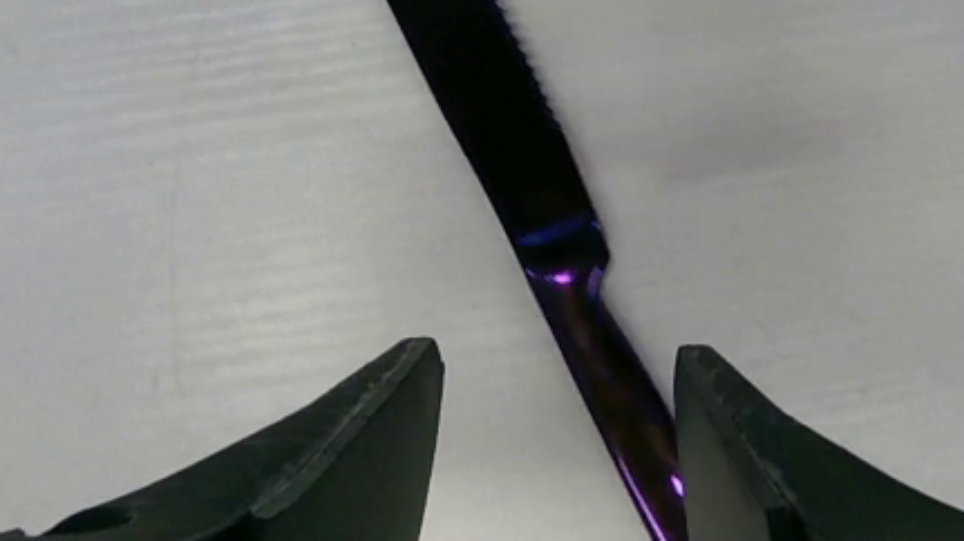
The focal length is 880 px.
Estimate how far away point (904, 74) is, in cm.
17.0
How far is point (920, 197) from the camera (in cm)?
18.2
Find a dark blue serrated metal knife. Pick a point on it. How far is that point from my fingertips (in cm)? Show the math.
Where the fingertips would meet: at (556, 360), depth: about 14.9 cm
Dark blue serrated metal knife: at (455, 27), depth: about 16.0 cm
Forward = object depth - fingertip depth = 16.0 - 14.9 = 1.1 cm
Right of the fingertips: about -1.9 cm
Down from the fingertips: about -5.9 cm
Total distance = sqrt(forward^2 + right^2 + down^2) = sqrt(1.1^2 + (-1.9)^2 + (-5.9)^2) = 6.3 cm
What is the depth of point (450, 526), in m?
0.212
